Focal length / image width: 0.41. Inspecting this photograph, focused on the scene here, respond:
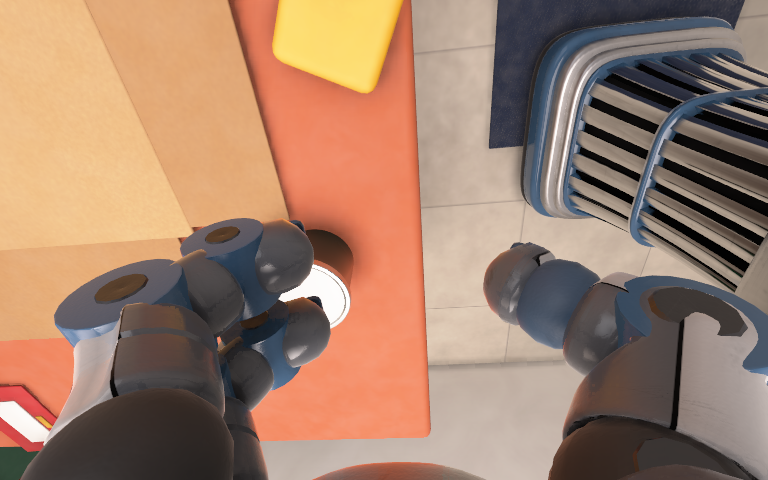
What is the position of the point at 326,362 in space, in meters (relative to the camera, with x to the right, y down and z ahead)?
(-0.096, 0.204, 0.559)

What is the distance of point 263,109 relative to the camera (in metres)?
0.355

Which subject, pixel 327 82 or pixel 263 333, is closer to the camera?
pixel 263 333

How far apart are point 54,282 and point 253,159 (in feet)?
1.230

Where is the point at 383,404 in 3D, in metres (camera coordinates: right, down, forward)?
(-0.001, 0.301, 0.614)

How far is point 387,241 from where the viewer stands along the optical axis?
0.434m

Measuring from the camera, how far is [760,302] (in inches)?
17.10

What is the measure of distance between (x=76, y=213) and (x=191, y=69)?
0.826ft

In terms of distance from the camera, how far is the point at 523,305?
0.288ft

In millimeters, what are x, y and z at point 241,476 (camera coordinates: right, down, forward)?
(-29, 49, 69)

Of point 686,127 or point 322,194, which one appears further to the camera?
point 686,127

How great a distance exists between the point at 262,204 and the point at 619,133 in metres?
0.758

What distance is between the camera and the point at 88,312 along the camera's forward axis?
0.212 ft

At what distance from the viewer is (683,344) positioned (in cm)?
6.0

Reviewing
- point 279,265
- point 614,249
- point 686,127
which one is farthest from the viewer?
point 614,249

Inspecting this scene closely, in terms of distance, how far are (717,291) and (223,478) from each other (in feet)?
0.329

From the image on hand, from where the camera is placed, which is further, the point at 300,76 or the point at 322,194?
the point at 322,194

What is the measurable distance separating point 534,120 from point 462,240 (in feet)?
1.639

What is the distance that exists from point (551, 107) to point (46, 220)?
3.476 ft

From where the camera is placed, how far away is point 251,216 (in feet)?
1.353

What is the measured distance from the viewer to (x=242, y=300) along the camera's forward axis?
0.085 metres

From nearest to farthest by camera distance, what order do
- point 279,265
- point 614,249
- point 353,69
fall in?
point 279,265 < point 353,69 < point 614,249

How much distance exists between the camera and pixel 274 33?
293mm
